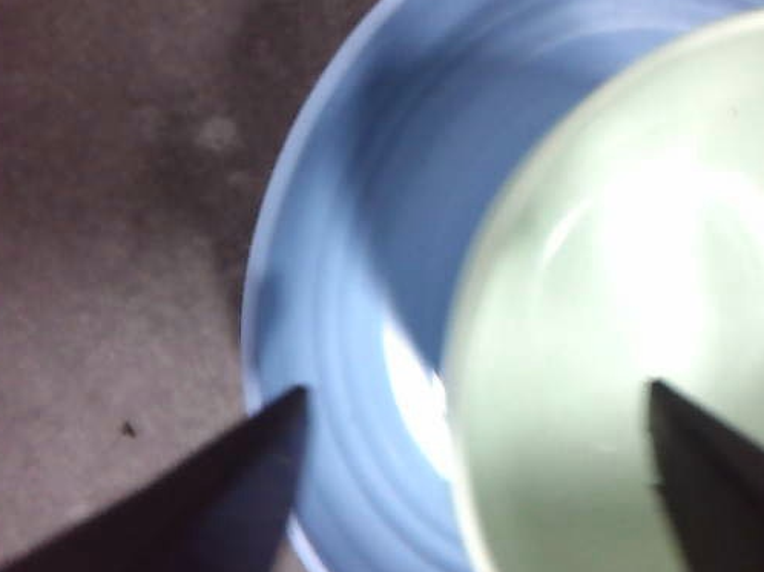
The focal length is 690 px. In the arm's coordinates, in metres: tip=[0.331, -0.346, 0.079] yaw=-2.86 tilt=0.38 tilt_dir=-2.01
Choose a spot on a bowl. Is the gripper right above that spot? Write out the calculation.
Bowl: at (715, 264)
Spot straight below the gripper: (456, 367)
Gap right in the image: about 0.074 m
Gap up in the image: about 0.017 m
Image right, in the arm's axes = (cos(yaw), sin(yaw)) = (cos(-2.86), sin(-2.86)) = (-0.961, -0.278)
Image up, in the arm's axes = (-sin(yaw), cos(yaw)) = (0.278, -0.961)
Move = gap right * image right + gap up * image up = 0.074 * (-0.961, -0.278) + 0.017 * (0.278, -0.961) = (-0.066, -0.037) m
New position = tip + move = (0.331, -0.346) + (-0.066, -0.037) = (0.265, -0.383) m
Distance to move = sqrt((-0.066)^2 + (-0.037)^2) = 0.076 m
Lined up (within 0.02 m)? 0.076 >= 0.02, so no
